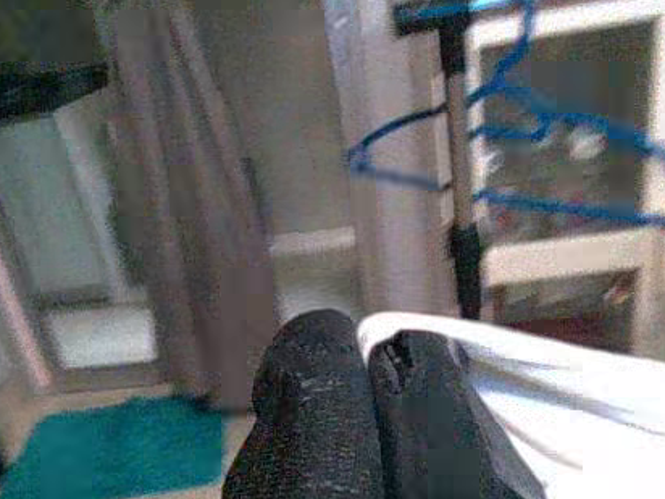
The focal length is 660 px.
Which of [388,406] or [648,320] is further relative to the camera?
[648,320]

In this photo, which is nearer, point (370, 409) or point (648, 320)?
point (370, 409)

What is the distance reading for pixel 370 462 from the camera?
0.062 metres

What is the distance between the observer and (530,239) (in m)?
1.022

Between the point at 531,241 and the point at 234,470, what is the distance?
100.5 cm

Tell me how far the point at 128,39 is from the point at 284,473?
1179 millimetres

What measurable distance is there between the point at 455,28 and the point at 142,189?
33.97 inches

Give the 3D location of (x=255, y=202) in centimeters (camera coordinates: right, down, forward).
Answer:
(-14.4, -8.7, 123.1)

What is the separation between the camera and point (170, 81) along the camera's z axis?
1.122 m

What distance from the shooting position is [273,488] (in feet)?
0.193

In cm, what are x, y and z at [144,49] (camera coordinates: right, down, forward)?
(-32.2, -34.1, 112.5)

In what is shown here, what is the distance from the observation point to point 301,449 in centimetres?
6.2

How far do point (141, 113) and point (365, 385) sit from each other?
45.31 inches

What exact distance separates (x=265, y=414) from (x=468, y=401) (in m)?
0.022

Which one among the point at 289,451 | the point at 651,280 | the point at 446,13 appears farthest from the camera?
the point at 651,280

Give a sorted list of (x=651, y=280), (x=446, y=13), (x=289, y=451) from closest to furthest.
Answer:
(x=289, y=451)
(x=446, y=13)
(x=651, y=280)

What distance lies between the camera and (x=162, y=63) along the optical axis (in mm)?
1129

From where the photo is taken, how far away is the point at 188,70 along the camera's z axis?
44.28 inches

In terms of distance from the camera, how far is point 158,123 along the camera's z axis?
115.6 cm

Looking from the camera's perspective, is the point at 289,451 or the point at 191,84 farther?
the point at 191,84

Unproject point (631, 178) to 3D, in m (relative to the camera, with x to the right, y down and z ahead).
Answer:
(0.441, -0.104, 0.988)

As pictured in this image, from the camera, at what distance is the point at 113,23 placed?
1.119m
